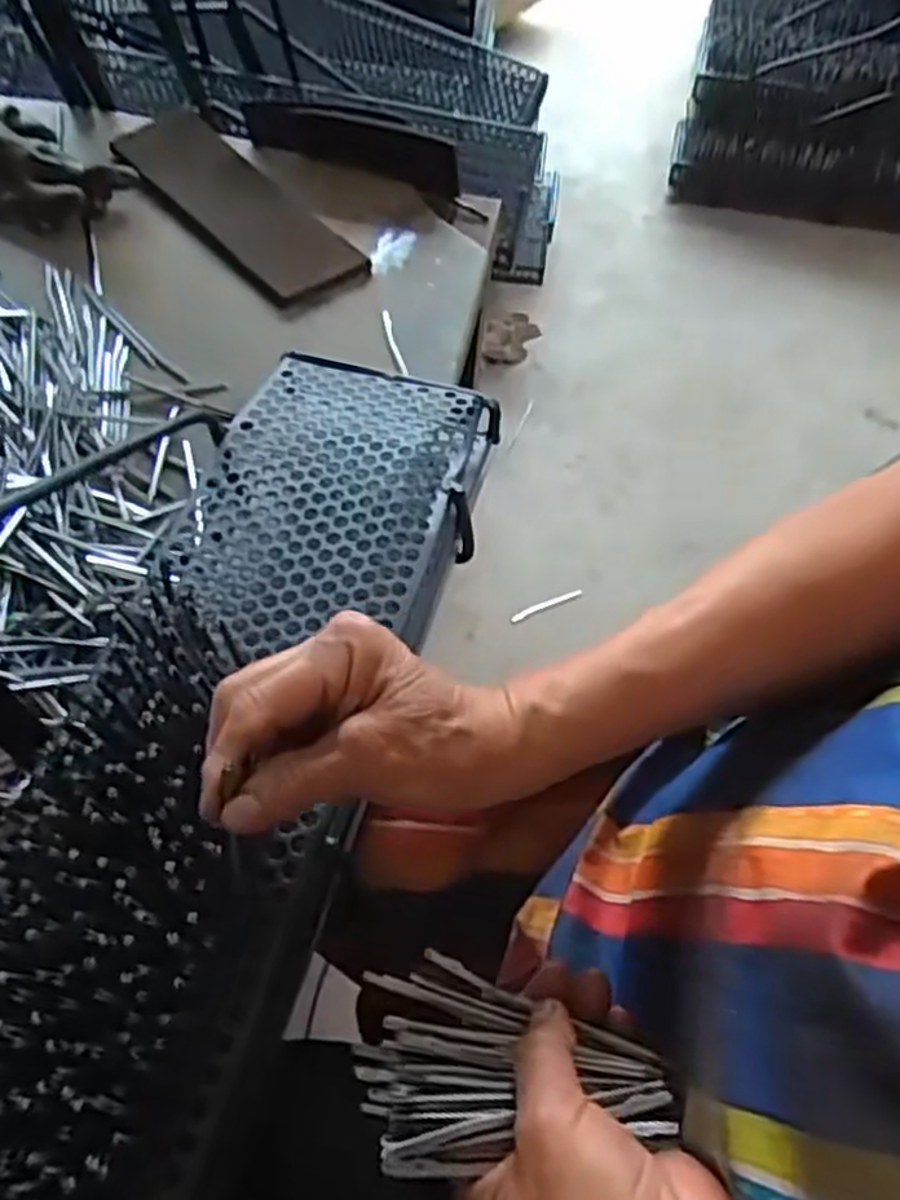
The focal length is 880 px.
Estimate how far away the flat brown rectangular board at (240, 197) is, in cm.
75.2
